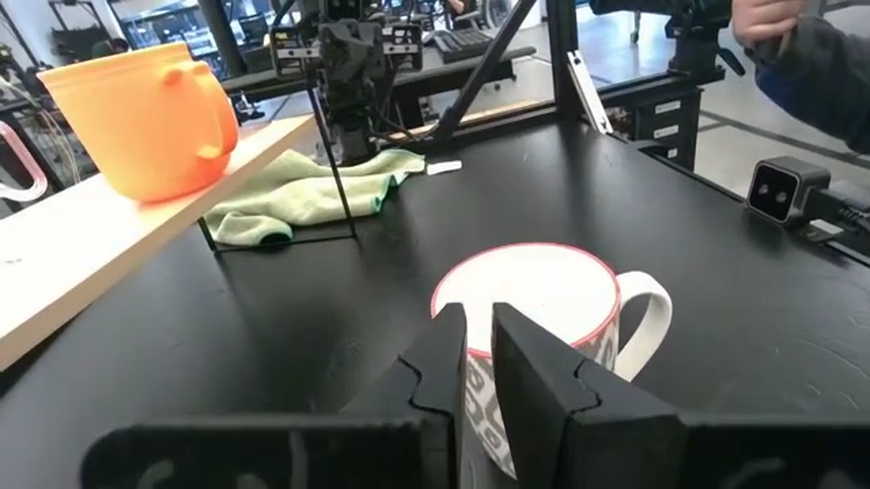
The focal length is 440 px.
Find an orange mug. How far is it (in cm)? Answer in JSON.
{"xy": [143, 102], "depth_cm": 26.7}
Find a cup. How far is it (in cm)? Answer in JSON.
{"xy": [545, 277], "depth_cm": 20.1}
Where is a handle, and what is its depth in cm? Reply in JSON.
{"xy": [639, 284], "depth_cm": 20.3}
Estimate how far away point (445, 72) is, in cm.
110.7
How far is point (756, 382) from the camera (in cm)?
24.6
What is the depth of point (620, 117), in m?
0.793
